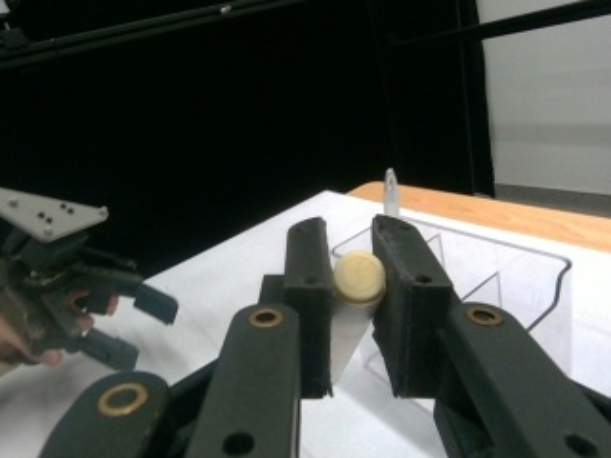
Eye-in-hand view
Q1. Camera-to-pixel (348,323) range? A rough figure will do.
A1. 93 millimetres

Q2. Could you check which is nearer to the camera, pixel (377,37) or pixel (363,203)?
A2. Pixel (363,203)

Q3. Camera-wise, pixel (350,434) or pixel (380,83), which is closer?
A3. Pixel (350,434)

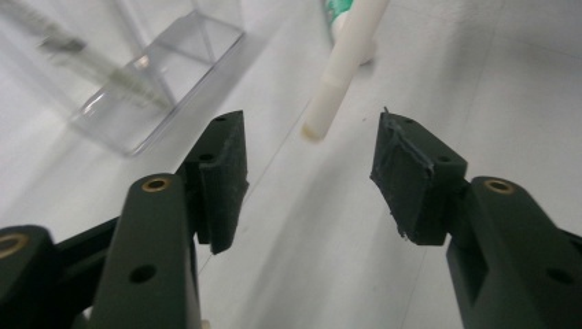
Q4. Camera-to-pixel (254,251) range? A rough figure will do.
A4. 144 millimetres

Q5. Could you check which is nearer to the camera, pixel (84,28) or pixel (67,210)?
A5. Pixel (67,210)

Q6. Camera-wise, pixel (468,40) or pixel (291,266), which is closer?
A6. Pixel (291,266)

